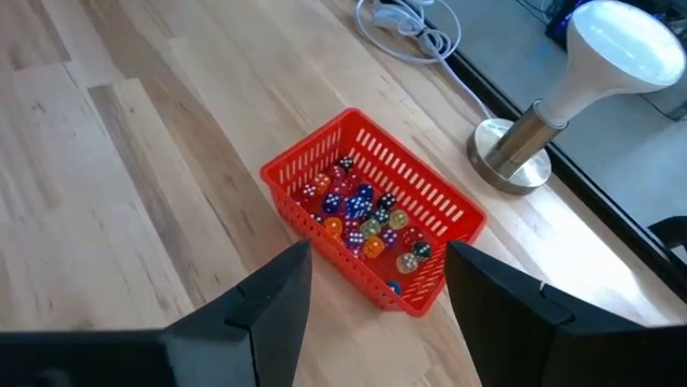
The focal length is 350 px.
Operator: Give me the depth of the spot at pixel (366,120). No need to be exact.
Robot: ~31 centimeters
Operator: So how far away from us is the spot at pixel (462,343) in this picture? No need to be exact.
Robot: ~28 centimeters
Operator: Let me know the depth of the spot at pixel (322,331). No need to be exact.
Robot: ~26 centimeters
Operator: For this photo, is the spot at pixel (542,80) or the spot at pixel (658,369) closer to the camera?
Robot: the spot at pixel (658,369)
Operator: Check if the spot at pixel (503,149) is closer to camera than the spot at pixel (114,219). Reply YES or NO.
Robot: NO
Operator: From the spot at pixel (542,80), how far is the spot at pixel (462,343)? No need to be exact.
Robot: ~233 centimeters
